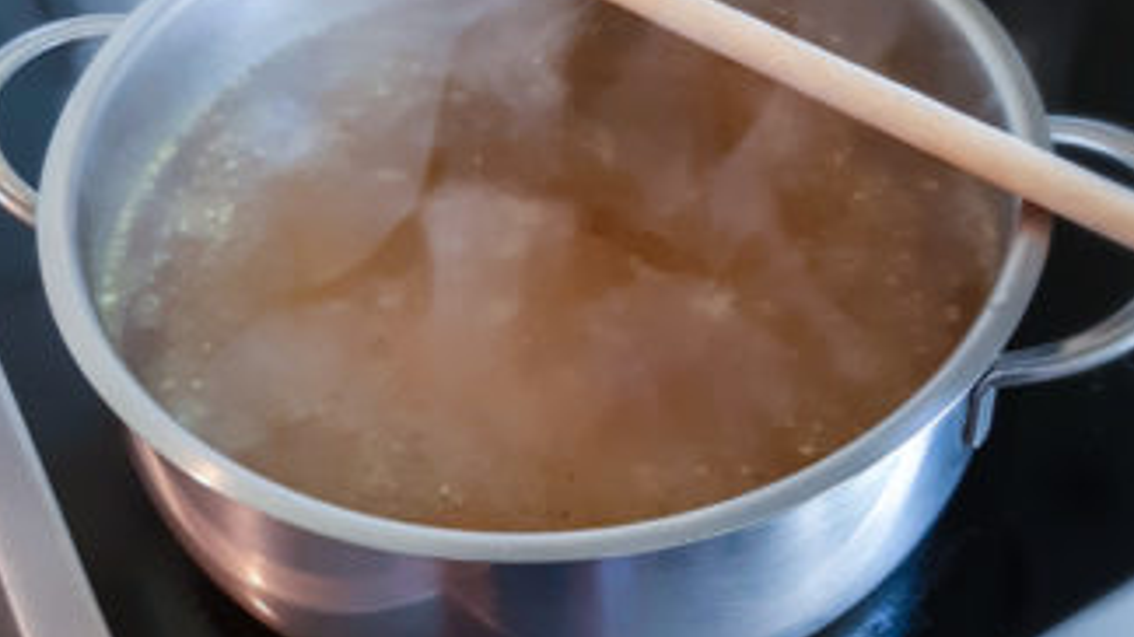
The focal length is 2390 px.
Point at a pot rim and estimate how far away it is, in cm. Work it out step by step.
Pixel: (544, 540)
Opposite edges: (61, 323), (1048, 141)
Size in the image = √((1048 - 61)² + (323 - 141)²) = 1004 px
Actual size ≈ 23.6 cm
Depth = focal length × actual size / size in the image = 2390 × 23.6 / 1004 = 56.2 cm
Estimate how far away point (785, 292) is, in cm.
65.1
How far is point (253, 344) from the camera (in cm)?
64.6
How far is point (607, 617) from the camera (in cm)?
54.2
